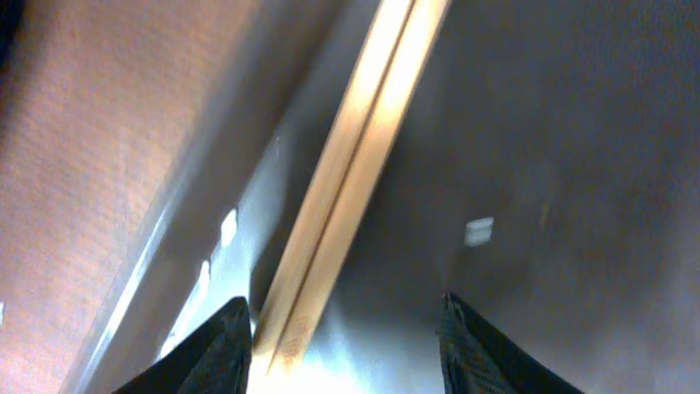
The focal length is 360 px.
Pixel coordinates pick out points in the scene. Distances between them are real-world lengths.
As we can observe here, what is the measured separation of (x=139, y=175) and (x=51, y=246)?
0.04 m

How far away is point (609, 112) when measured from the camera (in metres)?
0.09

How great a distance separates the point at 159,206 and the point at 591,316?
0.419 ft

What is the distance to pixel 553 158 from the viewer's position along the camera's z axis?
0.303ft

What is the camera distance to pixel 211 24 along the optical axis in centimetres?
9.9

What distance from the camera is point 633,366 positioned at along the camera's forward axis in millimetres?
97

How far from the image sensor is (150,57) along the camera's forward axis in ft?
0.33

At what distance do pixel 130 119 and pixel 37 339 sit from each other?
0.08m

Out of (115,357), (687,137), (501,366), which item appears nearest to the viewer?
(501,366)

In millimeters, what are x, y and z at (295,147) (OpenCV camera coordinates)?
(-14, -13, 97)

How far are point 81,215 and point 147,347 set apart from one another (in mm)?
46

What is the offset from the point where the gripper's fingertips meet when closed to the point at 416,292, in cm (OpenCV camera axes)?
(2.0, -0.8, 0.4)

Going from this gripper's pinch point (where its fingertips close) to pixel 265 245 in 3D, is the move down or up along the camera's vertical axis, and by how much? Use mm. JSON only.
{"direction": "up", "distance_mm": 20}

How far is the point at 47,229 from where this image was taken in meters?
0.11

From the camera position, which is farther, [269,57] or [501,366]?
[269,57]

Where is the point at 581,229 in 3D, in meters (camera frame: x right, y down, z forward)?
(0.063, 0.009, 0.094)

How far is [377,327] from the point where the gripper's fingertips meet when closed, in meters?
0.01

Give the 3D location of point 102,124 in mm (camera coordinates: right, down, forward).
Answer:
(-73, -21, 105)

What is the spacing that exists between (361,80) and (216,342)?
7.1 centimetres

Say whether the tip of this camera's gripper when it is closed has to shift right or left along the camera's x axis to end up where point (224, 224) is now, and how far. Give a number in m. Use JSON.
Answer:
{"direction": "left", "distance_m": 0.035}

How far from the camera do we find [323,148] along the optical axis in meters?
0.10

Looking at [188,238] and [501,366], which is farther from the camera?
[188,238]

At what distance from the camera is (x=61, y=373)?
116 mm

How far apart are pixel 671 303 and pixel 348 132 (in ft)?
0.32

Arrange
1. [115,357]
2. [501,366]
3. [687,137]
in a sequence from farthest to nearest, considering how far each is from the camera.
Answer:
[115,357], [687,137], [501,366]

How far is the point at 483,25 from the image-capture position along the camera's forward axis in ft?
0.30
